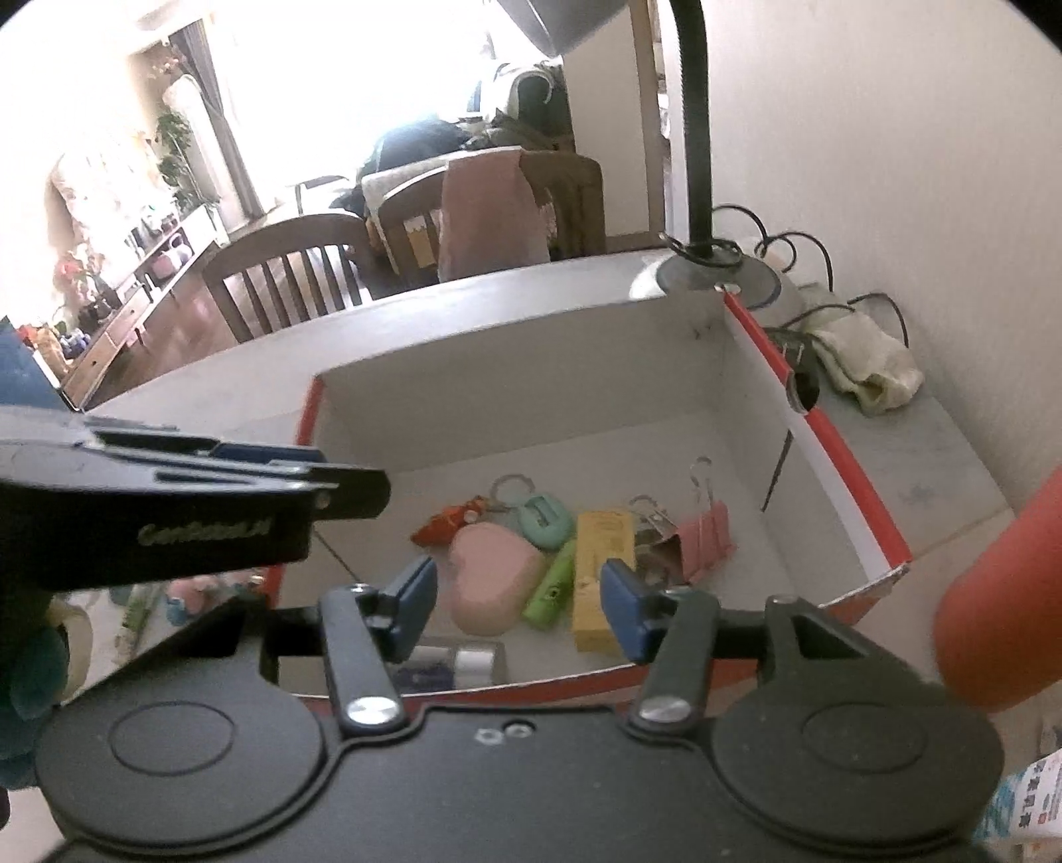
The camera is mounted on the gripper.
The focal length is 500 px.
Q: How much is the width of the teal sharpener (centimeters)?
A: 3.8
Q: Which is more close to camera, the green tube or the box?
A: green tube
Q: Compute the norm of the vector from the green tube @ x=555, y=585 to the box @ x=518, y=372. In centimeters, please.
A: 13.5
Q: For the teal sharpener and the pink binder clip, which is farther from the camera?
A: teal sharpener
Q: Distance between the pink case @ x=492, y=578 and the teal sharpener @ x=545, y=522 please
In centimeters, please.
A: 5.1
